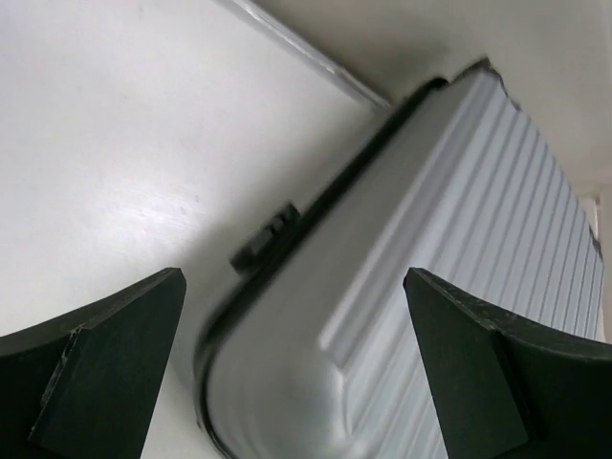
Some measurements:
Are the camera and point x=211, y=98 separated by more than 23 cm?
Yes.
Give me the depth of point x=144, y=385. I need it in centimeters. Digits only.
11.6
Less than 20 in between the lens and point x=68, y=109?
Yes.
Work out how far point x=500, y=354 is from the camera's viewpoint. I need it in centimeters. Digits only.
7.8
